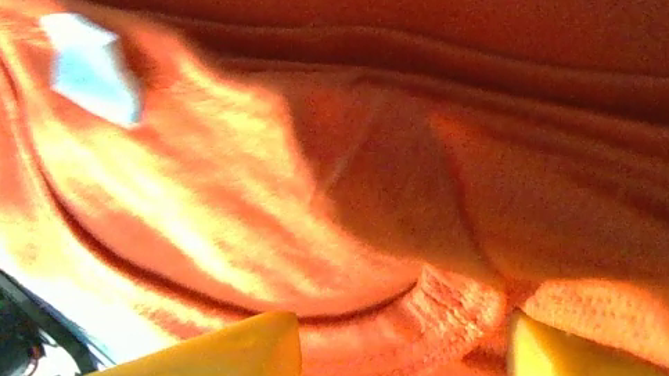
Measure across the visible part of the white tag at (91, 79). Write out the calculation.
True size ≈ 2.1 cm
Edges: (64, 13), (108, 121)
Apparent size = sqrt((108 - 64)^2 + (121 - 13)^2) = 117 px
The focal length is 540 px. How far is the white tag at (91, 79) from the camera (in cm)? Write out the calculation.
Depth = focal length * true size / apparent size = 540 * 2.1 / 117 = 9.7 cm
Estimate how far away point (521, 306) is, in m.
0.087
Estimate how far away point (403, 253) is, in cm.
8.7
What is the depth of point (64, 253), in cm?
15.6
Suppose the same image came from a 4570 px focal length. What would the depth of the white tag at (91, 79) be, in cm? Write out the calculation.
Depth = focal length * true size / apparent size = 4570 * 2.1 / 117 = 82.0 cm
